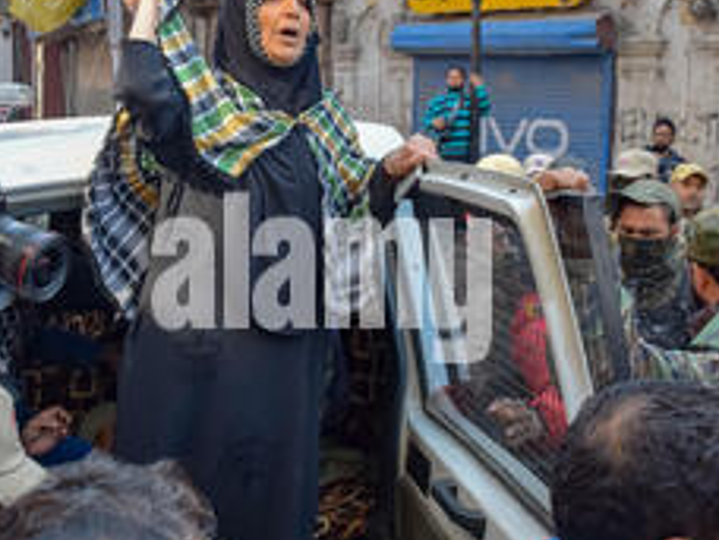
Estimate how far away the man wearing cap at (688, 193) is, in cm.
602.7
